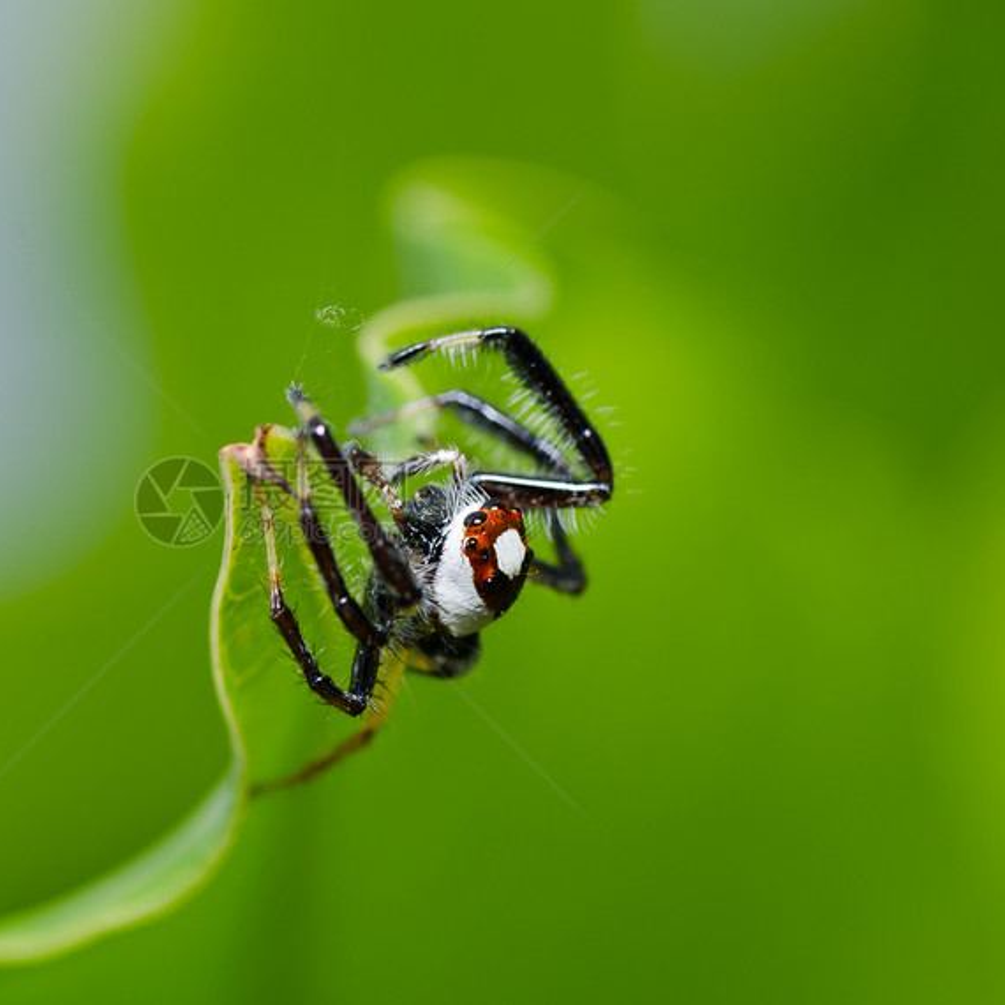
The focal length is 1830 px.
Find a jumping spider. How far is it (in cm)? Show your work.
Location: (436, 526)
Edges: (263, 787), (559, 378)
Size in the image = sqrt((559 - 263)**2 + (787 - 378)**2) = 505 px
Real size ~ 1.3 cm
Depth = focal length * real size / size in the image = 1830 * 1.3 / 505 = 4.7 cm
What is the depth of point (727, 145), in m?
0.053
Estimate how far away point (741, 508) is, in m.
0.047
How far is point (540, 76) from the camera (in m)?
0.054
